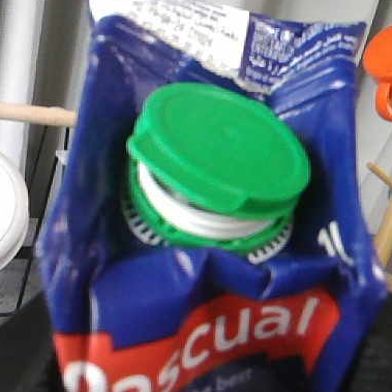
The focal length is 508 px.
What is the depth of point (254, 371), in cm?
8.0
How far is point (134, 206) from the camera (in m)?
0.076
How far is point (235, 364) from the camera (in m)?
0.078
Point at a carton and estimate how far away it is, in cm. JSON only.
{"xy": [213, 281], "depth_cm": 7.1}
